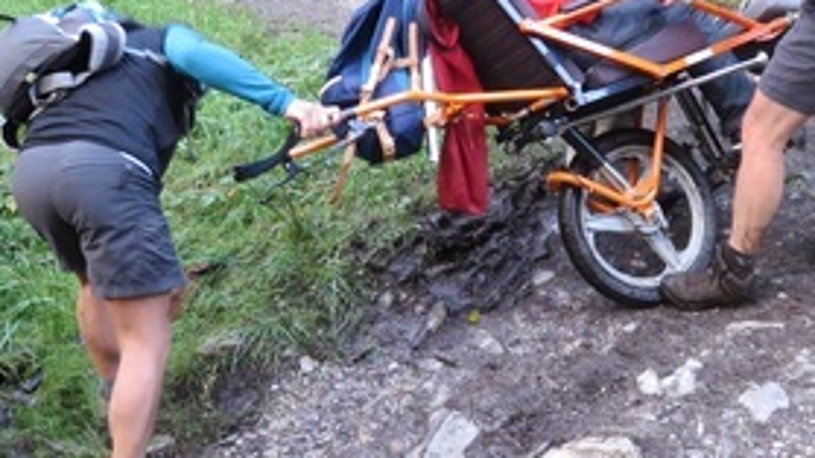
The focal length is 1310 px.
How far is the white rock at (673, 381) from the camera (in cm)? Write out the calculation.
Opposite edges: (637, 383), (701, 368)
Physical size ~ 23.1 cm
Size in pixels = sqrt((701 - 637)**2 + (383 - 368)**2) = 66 px
Depth = focal length * physical size / size in pixels = 1310 * 23.1 / 66 = 458.5 cm
